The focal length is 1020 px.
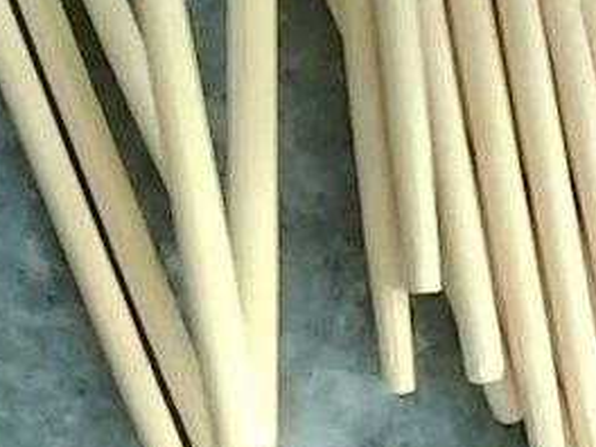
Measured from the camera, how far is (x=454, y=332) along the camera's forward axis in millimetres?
155

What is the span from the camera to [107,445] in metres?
0.155

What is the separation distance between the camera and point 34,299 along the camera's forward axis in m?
0.154

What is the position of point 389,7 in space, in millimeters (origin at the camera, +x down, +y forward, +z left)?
(-31, 150, -13)

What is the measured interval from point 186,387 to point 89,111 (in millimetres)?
43

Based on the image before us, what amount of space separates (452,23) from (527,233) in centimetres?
3.3

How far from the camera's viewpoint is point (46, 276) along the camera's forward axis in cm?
15.4

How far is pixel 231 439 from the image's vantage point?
115 mm

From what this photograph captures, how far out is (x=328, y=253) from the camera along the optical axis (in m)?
0.155

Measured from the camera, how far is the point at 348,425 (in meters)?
0.156

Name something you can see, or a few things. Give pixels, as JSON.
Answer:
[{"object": "single chopstick", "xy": [183, 235]}]

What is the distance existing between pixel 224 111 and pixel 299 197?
1.7 centimetres

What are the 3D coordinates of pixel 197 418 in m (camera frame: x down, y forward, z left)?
(0.030, 0.152, 0.015)

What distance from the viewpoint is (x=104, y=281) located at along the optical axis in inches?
5.94

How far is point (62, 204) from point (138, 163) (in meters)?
0.013
